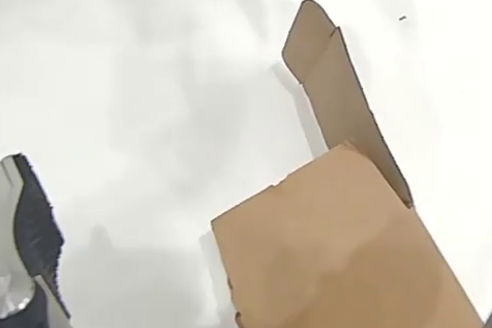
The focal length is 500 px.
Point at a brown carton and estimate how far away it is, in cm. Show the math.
Location: (359, 325)
Edges: (228, 277), (409, 189)
Span in pixels = sqrt((409 - 228)**2 + (277 - 189)**2) = 201 px
Real span ~ 7.6 cm
Distance from the camera = focal length * real span / span in pixels = 500 * 7.6 / 201 = 18.9 cm
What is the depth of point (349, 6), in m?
0.301
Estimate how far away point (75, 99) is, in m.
0.269
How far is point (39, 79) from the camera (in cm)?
27.0
